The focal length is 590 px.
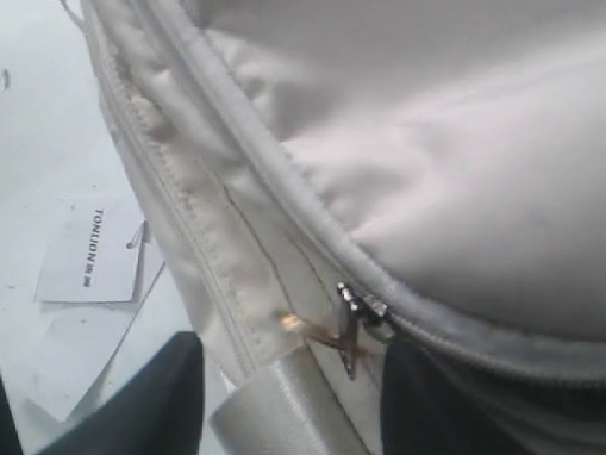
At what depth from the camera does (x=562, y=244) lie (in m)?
0.134

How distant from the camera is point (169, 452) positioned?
0.302 ft

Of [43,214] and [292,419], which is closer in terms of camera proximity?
[292,419]

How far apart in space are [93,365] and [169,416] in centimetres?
29.1

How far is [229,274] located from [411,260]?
0.277ft

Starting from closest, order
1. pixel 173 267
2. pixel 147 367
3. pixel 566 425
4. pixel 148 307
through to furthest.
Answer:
pixel 147 367 → pixel 566 425 → pixel 173 267 → pixel 148 307

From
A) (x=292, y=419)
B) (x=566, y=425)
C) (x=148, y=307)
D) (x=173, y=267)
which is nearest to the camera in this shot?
(x=566, y=425)

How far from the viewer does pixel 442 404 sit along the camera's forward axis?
0.091 meters

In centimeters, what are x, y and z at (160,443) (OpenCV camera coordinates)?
(-2.1, 3.1, 8.5)

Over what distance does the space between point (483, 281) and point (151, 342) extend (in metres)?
0.258

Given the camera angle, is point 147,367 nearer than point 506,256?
Yes

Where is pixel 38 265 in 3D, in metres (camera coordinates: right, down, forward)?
(-0.175, 0.025, 0.389)

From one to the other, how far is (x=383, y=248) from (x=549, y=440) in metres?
0.058

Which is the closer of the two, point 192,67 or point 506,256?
point 506,256

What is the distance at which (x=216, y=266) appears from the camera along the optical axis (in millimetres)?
215

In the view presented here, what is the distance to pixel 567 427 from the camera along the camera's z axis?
13.3cm

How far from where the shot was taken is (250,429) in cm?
18.4

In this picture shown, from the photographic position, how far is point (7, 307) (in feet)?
1.260

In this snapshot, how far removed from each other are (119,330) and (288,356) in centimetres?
20.3

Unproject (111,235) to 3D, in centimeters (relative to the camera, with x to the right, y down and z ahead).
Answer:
(-12.5, 0.5, 38.3)

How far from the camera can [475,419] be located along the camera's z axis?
0.289 feet

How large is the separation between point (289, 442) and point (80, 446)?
0.111 meters

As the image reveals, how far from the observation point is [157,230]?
9.53 inches
